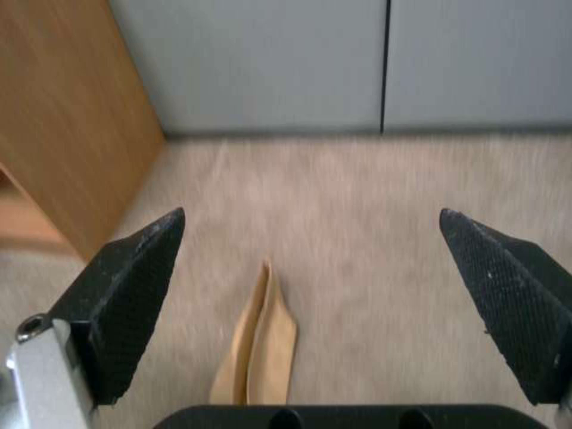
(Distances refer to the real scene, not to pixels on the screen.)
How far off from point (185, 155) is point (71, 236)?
28.6 cm

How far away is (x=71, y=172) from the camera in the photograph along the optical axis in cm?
52.9

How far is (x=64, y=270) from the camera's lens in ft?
1.942

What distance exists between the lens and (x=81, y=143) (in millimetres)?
547

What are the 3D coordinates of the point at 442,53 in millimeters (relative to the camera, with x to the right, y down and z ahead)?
(264, -202, 484)

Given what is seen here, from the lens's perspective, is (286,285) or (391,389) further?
(286,285)

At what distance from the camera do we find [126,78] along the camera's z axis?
0.641m

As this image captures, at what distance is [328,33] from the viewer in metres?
0.515

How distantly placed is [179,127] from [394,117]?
20.79 inches

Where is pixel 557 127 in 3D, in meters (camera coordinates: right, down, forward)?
(0.486, -0.116, 0.510)

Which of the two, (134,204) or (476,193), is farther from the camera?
(134,204)

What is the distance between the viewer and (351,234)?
1.629 feet

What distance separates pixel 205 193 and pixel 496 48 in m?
0.573

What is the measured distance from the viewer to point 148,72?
66.9 cm

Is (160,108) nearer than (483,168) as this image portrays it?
No

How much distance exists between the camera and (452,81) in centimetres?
50.9

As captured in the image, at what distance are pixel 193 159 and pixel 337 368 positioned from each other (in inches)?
20.34

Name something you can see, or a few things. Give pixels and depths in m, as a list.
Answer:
- brown paper bag (259, 351): 0.399 m
